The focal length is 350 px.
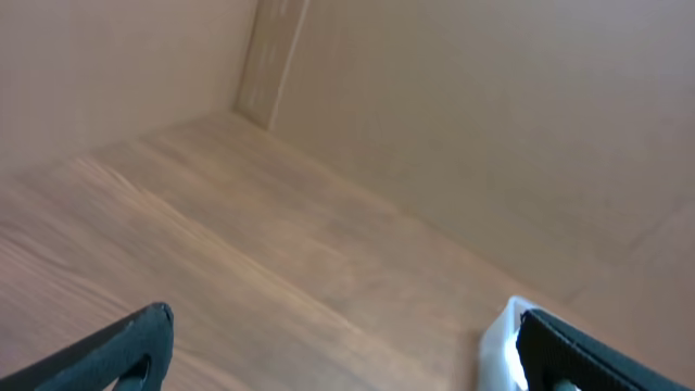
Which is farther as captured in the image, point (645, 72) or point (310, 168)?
point (310, 168)

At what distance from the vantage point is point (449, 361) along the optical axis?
54.1cm

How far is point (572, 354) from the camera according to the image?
0.07 meters

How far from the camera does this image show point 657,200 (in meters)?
0.64

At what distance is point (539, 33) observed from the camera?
597 millimetres

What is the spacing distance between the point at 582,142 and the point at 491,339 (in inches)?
15.55

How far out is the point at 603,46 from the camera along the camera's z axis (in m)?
0.57

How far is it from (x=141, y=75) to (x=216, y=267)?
1.181 ft

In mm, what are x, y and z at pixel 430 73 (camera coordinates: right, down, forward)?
(159, -241, 687)

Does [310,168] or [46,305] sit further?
[310,168]

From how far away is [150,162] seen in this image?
0.62 m

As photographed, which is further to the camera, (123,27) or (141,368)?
(123,27)

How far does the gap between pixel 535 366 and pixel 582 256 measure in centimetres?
78.9

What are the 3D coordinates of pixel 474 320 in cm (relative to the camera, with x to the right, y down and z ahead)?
(22.6, 22.4, 63.4)

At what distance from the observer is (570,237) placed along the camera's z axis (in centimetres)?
72.6

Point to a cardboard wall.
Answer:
(490,129)

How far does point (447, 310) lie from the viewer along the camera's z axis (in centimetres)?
63.0

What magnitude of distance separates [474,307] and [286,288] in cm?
36.5
